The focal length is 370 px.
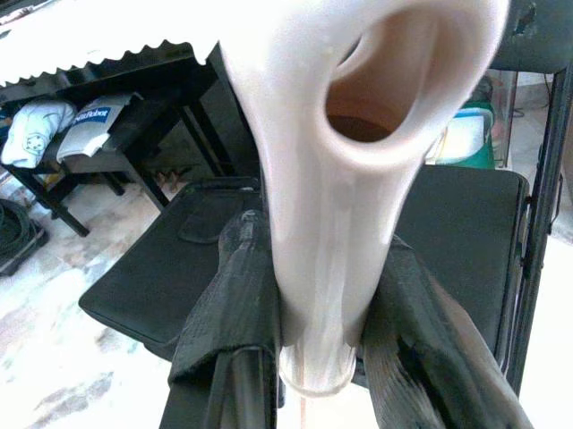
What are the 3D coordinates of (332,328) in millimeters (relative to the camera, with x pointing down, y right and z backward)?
(23, 9, -76)

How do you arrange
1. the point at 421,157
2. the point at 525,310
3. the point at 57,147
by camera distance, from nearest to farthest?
the point at 421,157, the point at 525,310, the point at 57,147

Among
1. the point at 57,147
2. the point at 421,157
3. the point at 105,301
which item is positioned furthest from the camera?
the point at 57,147

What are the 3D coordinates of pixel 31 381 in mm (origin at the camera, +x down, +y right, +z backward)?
(488, -753, -1074)

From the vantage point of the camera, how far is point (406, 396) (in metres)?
0.061

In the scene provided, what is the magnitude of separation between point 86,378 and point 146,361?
18.6 centimetres

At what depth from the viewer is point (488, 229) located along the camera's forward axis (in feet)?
1.619

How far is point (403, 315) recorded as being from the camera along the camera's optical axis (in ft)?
0.202

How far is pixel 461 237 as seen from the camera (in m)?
0.496

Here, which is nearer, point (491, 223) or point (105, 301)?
point (491, 223)

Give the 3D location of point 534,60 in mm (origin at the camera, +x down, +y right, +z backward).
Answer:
(-169, 267, -390)

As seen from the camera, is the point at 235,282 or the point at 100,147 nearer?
the point at 235,282

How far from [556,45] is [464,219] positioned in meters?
0.232

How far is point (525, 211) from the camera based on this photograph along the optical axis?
0.503 m

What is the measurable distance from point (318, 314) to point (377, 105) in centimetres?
4.1

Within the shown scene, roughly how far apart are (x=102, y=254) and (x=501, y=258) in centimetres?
136.9

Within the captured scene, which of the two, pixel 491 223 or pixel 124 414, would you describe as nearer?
pixel 491 223

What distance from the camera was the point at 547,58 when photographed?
0.384 m

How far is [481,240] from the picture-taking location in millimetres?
483

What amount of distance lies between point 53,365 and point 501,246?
1.230 metres

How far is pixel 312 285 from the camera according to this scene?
0.066 meters

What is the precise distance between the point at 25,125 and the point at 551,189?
126.1 centimetres

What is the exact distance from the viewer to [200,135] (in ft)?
4.014
